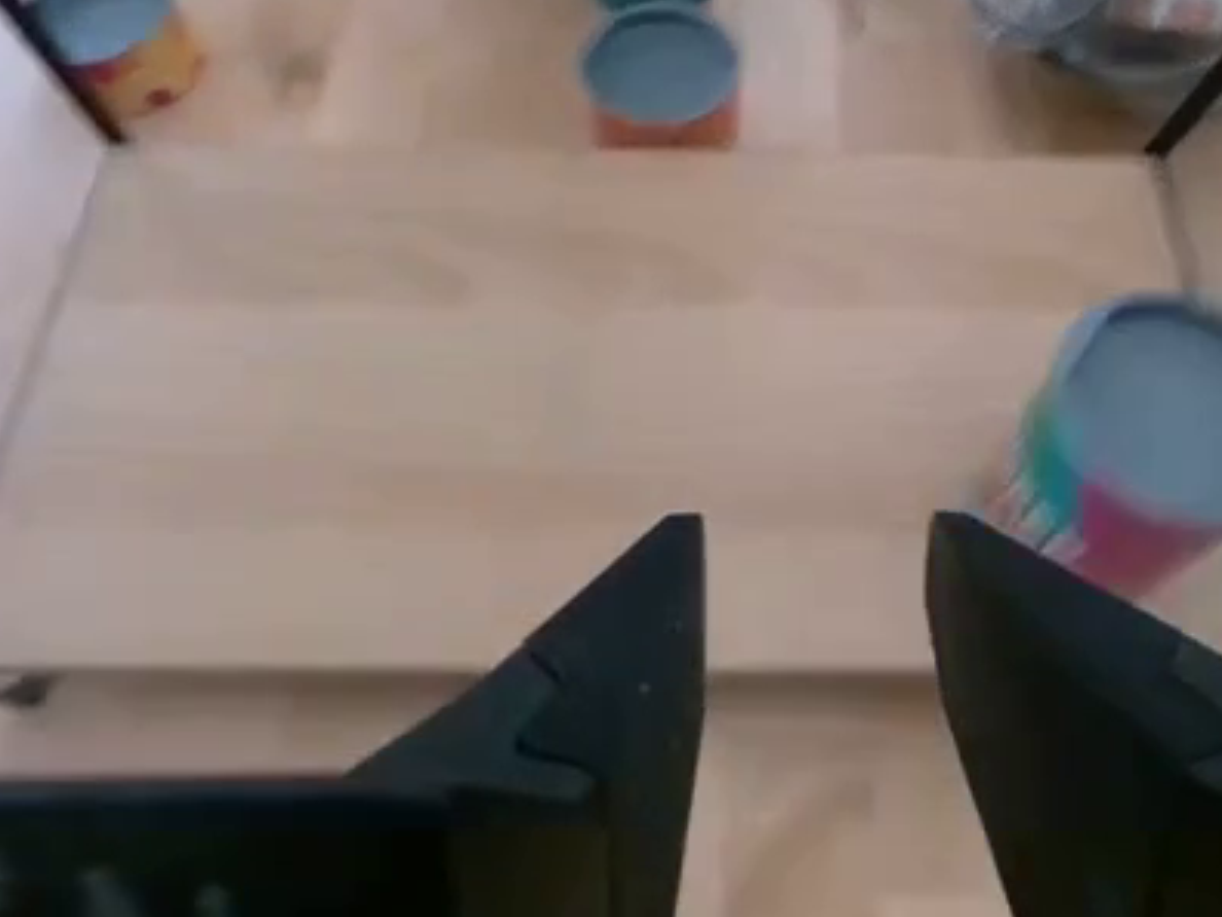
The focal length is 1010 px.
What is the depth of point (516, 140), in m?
0.446
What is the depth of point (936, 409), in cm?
34.2
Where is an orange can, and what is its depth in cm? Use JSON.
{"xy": [658, 63], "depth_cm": 39.8}
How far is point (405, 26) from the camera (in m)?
0.477
